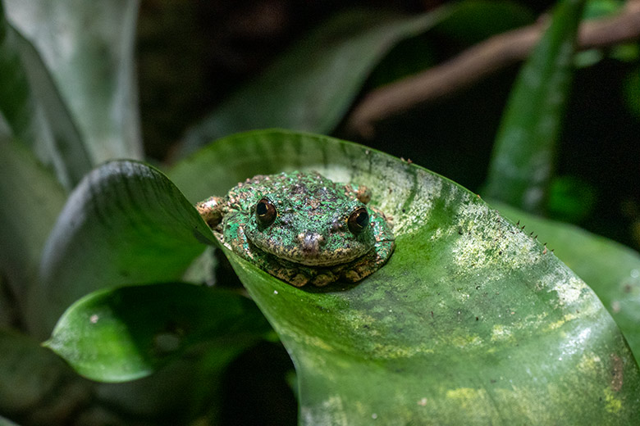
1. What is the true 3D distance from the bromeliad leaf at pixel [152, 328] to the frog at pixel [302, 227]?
51 mm
